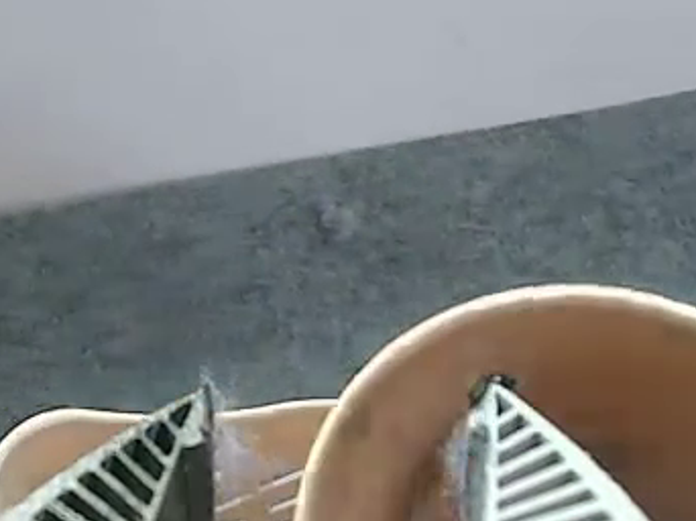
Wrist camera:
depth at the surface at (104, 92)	0.39 metres
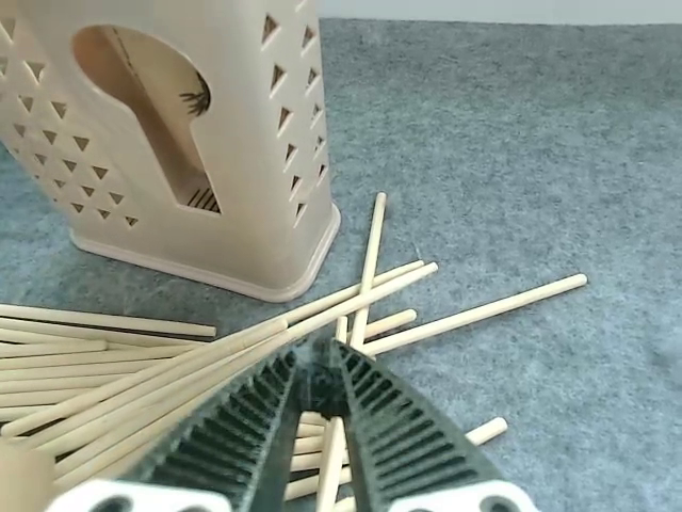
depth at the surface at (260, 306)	0.23 metres
